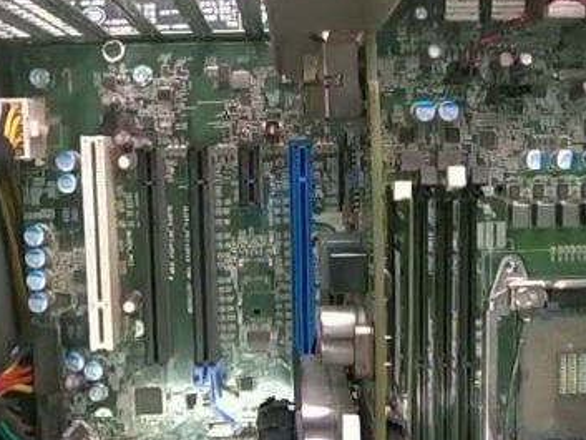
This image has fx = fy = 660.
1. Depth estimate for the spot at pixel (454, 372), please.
~276 mm
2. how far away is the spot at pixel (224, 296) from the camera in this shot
~272 mm
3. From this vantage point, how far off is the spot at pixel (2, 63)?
~263 mm
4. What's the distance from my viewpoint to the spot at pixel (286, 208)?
~270 mm
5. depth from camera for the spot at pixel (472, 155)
~270 mm
